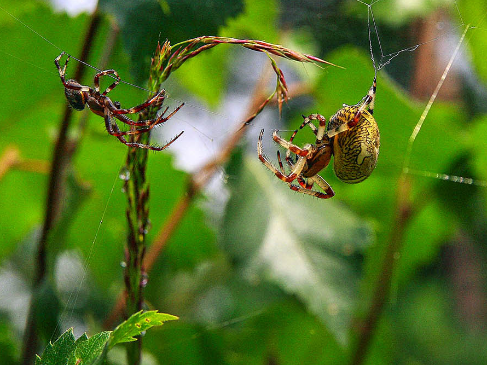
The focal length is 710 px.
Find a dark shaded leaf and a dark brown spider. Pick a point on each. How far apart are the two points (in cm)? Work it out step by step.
Dark shaded leaf: at (295, 244), depth ≈ 13.5 cm
Dark brown spider: at (113, 107), depth ≈ 8.6 cm
Gap in the image plane ≈ 3.1 cm
Depth gap = 13.5 - 8.6 = 4.9 cm
Total distance = sqrt(gap in the image plane^2 + depth gap^2) = sqrt(3.1^2 + 4.9^2) = 5.8 cm
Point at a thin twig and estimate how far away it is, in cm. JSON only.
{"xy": [197, 188], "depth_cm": 13.7}
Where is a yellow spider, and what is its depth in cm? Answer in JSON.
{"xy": [327, 144], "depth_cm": 9.1}
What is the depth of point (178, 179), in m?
0.14
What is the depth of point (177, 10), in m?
0.09
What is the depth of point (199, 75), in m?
0.17
